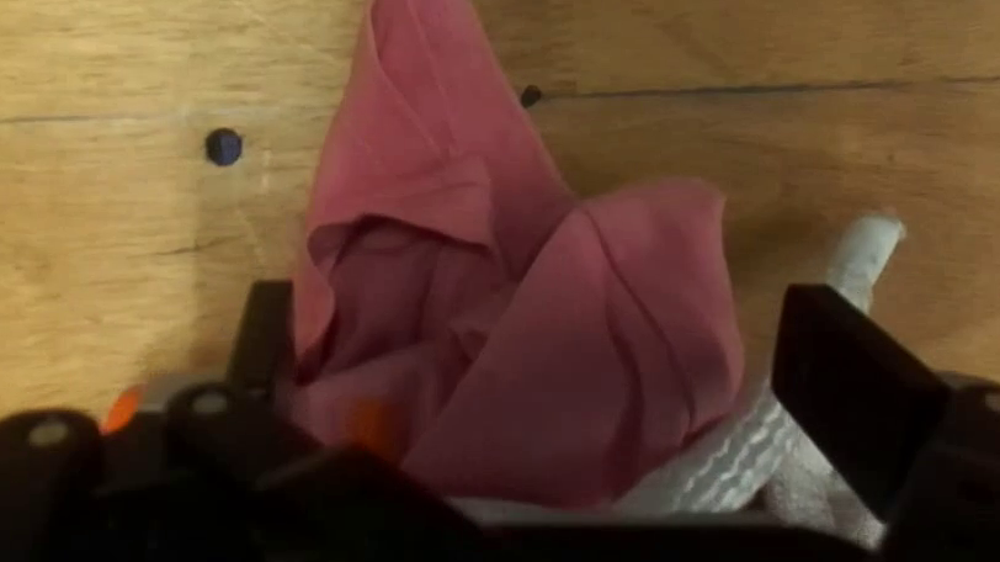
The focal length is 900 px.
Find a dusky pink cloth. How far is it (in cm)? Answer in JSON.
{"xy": [548, 383], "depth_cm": 17.2}
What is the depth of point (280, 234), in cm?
22.4
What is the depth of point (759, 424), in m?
0.17
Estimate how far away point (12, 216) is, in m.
0.22
